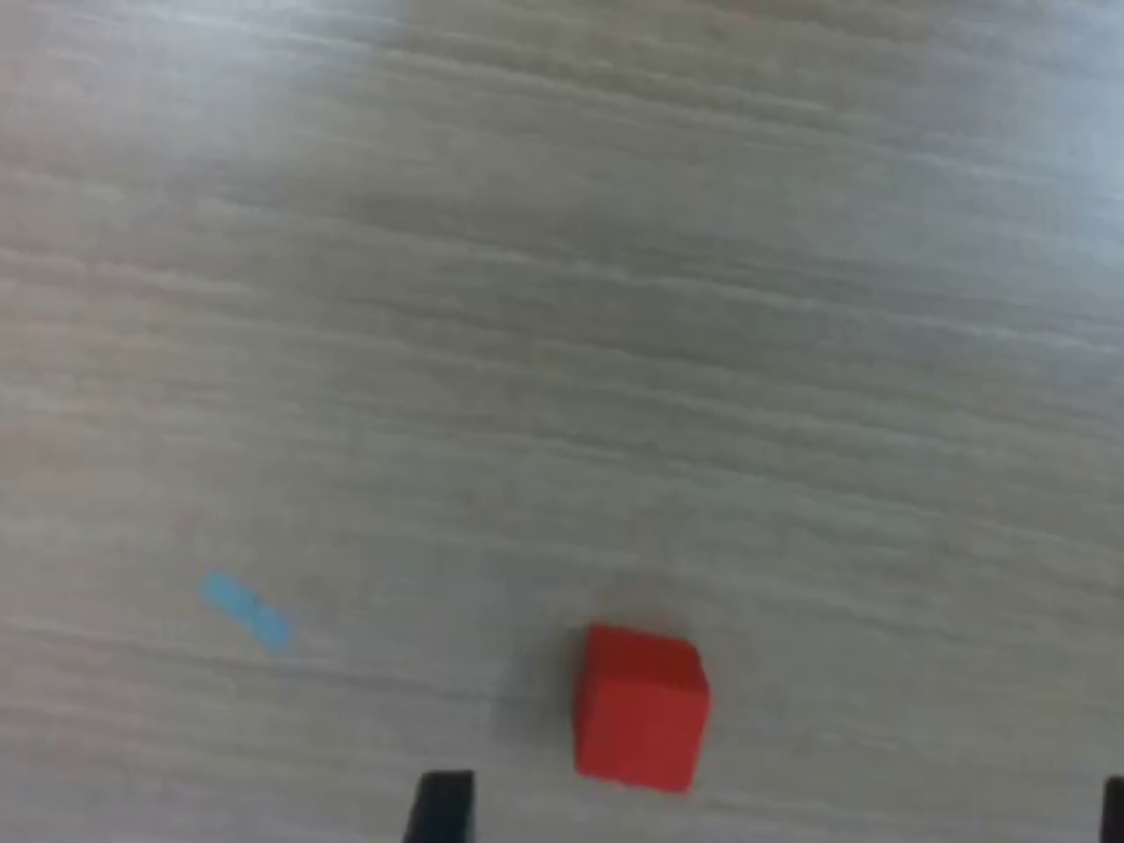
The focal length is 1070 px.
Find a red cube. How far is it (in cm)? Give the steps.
Location: (641, 712)
Edges: (628, 784), (655, 635)
Apparent size = √((655 − 628)² + (784 − 635)²) = 151 px
True size ≈ 3.4 cm
Distance = focal length × true size ÷ apparent size = 1070 × 3.4 ÷ 151 = 24.1 cm
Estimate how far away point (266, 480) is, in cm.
24.8
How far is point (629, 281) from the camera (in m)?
0.241
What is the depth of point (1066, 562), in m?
0.259
